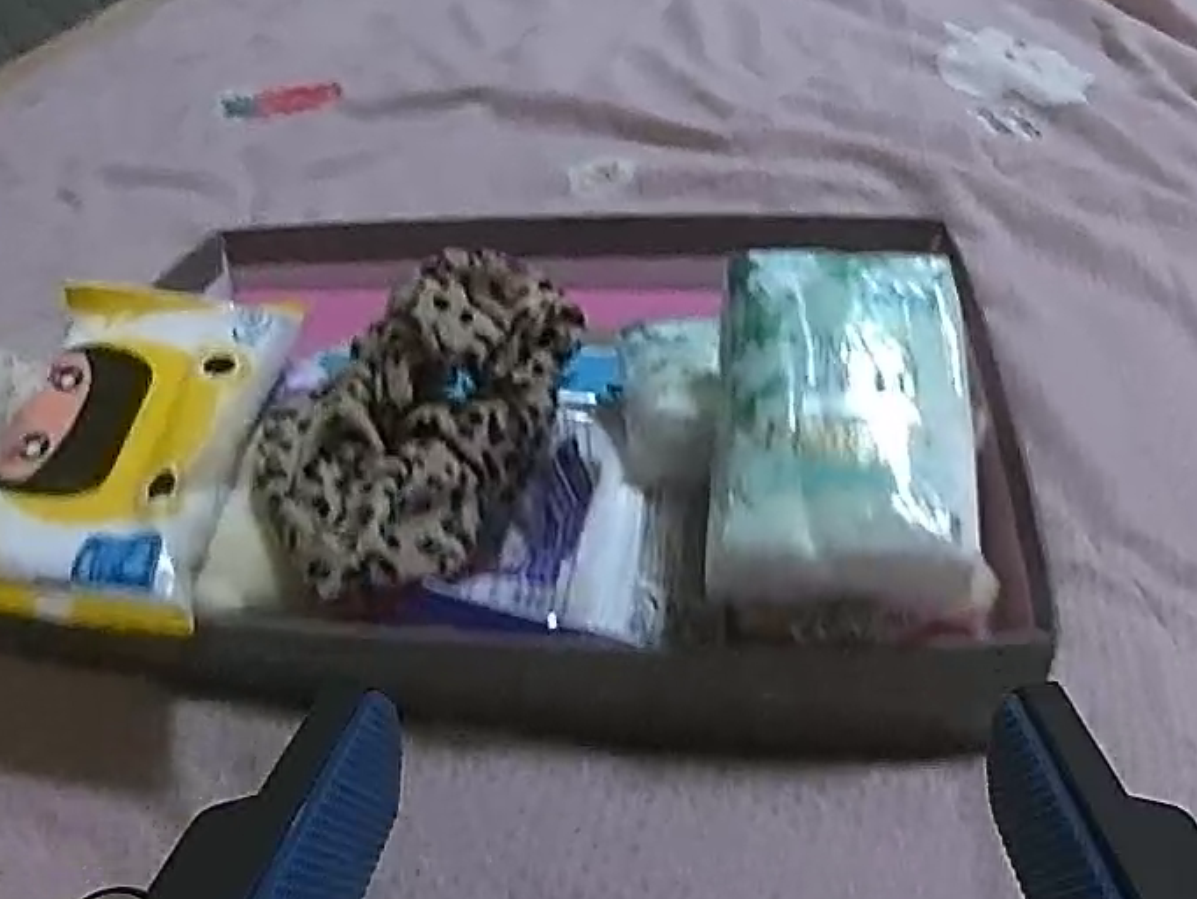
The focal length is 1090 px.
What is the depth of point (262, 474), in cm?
24.5
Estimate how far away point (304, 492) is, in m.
0.241
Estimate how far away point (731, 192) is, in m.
0.473
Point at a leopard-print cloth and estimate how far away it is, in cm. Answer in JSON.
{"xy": [385, 483], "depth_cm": 23.7}
